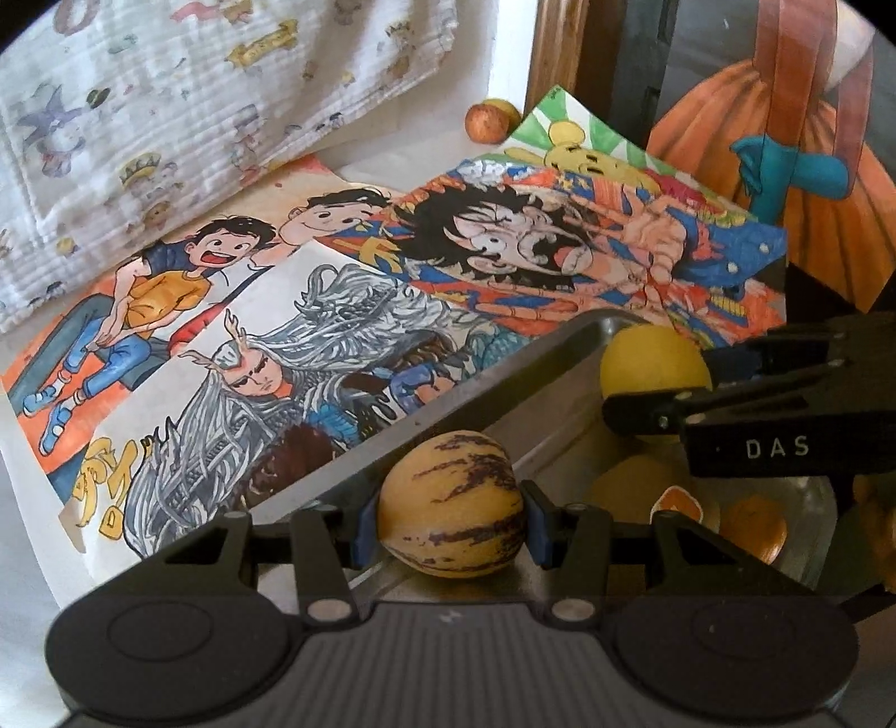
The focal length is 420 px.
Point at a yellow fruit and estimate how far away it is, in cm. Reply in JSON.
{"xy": [502, 105], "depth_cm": 52.4}
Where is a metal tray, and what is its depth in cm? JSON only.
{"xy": [536, 402], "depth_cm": 21.2}
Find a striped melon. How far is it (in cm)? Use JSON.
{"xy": [449, 512], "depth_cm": 12.4}
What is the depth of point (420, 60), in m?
0.383
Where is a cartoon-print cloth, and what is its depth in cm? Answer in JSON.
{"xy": [527, 246], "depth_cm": 32.6}
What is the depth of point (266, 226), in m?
0.327
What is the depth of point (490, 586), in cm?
15.1
